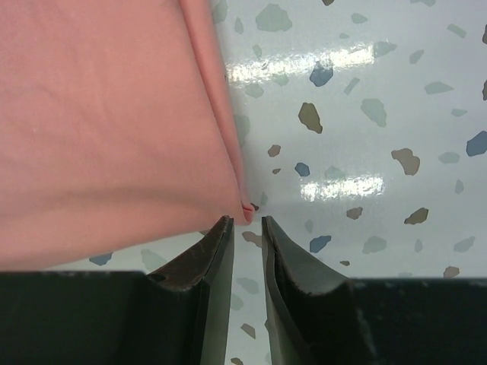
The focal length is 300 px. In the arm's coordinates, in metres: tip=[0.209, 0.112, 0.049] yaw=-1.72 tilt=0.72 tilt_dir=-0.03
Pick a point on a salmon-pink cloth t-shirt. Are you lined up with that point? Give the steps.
Salmon-pink cloth t-shirt: pixel (120, 157)
Where the gripper would land if it went straight down: (253, 207)
Offset right in the picture ≈ -0.076 m
Offset up in the picture ≈ 0.031 m
Picture right, in the arm's axes = (cos(yaw), sin(yaw)) = (cos(-1.72), sin(-1.72)) = (-0.149, -0.989)
Picture up, in the arm's axes = (-sin(yaw), cos(yaw)) = (0.989, -0.149)
Move = offset right × picture right + offset up × picture up = -0.076 × (-0.149, -0.989) + 0.031 × (0.989, -0.149) = (0.042, 0.071) m
Goal = tip + move = (0.209, 0.112) + (0.042, 0.071) = (0.251, 0.183) m
Length of the move = √(0.042² + 0.071²) = 0.082 m
Lined up (within 0.02 m)? 0.082 ≥ 0.02, so no
